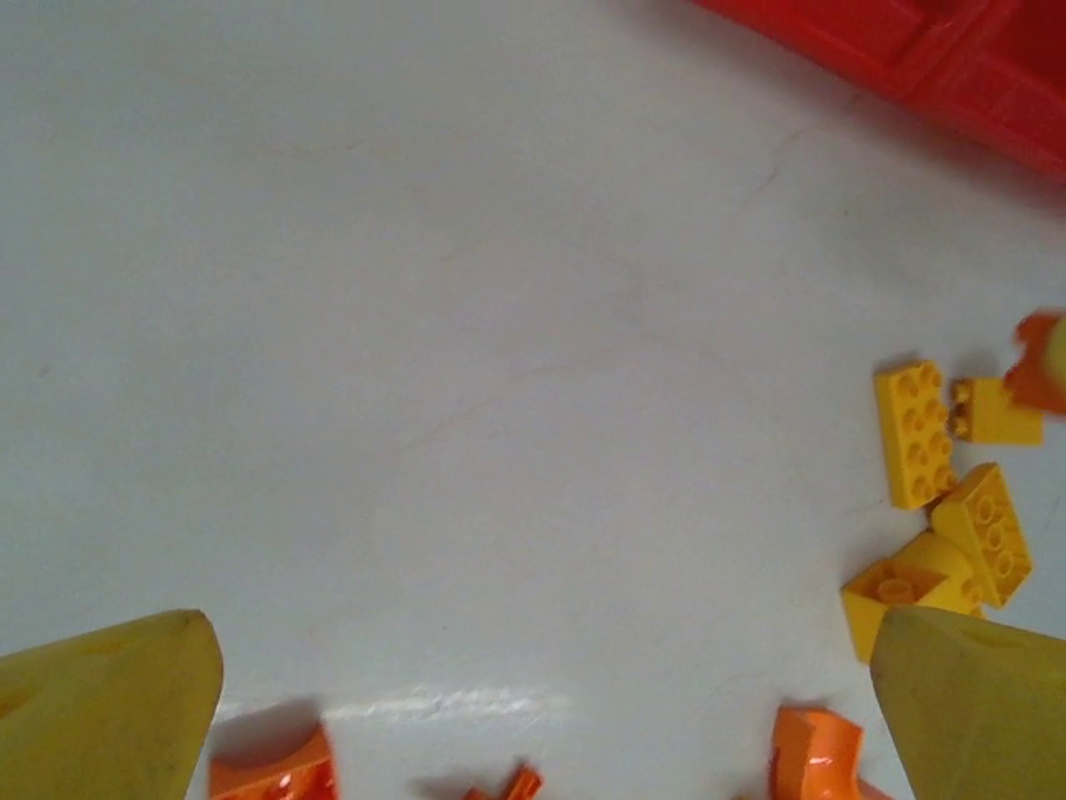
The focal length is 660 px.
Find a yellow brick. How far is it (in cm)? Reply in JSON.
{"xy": [911, 409], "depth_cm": 29.1}
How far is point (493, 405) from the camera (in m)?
0.213
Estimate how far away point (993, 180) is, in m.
0.326
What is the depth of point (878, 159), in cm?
28.8
